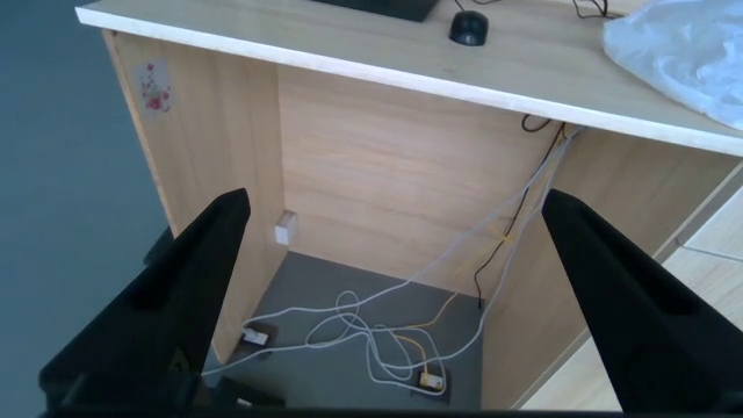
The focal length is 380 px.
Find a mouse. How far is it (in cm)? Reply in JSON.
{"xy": [468, 33], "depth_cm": 47.2}
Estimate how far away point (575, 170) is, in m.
0.814
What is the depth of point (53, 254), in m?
1.270
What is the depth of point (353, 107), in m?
0.943
